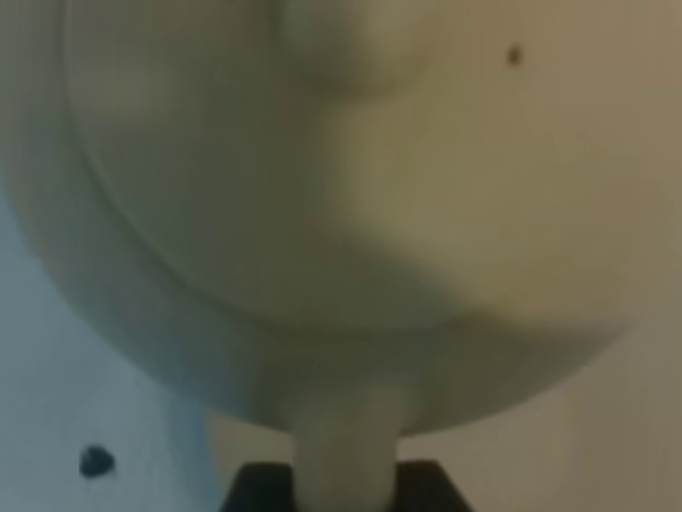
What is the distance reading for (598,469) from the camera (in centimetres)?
20.6

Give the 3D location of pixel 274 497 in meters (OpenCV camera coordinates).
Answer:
(-0.007, 0.025, 0.109)

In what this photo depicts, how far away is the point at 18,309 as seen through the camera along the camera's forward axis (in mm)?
229

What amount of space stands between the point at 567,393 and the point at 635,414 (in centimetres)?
1.3

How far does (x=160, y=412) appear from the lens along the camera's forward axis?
228 mm

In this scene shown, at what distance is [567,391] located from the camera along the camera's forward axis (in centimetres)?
20.5

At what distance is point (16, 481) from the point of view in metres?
0.235

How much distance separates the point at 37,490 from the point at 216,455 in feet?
0.142

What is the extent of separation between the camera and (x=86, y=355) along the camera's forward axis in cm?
22.8

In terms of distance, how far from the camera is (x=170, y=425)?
0.747ft

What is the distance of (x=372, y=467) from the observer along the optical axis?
10.6 cm

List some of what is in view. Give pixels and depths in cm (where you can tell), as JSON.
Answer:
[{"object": "handle", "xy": [349, 484], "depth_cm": 10.6}, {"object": "plate", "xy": [674, 476], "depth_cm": 20.5}, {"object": "teapot", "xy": [374, 74]}]

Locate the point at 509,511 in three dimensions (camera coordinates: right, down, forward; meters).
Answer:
(0.033, 0.050, 0.210)
